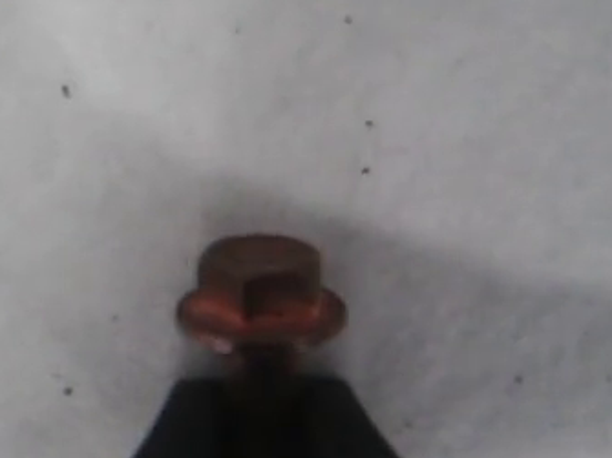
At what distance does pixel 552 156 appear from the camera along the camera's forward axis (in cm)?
12.0

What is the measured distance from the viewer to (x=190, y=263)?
121mm

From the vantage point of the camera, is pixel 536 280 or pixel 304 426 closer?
pixel 304 426

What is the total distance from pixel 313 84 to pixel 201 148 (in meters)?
0.017

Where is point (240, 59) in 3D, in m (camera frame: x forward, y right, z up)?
(0.114, -0.008, 0.022)

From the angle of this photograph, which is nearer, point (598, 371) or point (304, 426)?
point (304, 426)

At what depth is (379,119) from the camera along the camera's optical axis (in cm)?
11.7

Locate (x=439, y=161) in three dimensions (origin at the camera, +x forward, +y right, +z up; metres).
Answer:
(0.119, 0.017, 0.009)

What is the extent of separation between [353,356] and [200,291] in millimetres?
27

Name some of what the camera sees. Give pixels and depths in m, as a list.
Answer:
- copper bolt (262, 298): 0.106 m

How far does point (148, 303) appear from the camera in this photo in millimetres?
122

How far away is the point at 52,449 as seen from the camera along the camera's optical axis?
0.413ft

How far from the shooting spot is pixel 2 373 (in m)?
0.123

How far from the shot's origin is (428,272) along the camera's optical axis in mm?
123

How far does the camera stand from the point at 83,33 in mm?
112

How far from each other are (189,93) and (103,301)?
3.1 centimetres

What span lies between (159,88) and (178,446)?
4.6 cm
